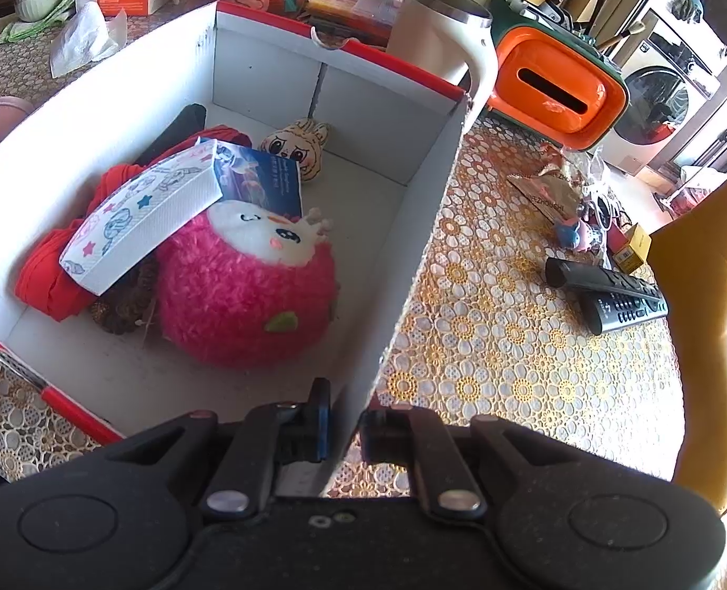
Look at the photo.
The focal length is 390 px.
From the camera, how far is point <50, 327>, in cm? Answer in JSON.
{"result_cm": 18.5}
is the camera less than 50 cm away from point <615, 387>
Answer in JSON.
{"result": true}
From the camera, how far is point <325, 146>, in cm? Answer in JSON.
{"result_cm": 31.2}
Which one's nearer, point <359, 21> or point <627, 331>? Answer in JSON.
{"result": "point <627, 331>"}
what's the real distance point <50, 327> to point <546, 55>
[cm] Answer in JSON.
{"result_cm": 52.2}
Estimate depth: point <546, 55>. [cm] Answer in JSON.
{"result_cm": 34.5}
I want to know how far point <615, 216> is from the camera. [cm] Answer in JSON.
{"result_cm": 39.4}
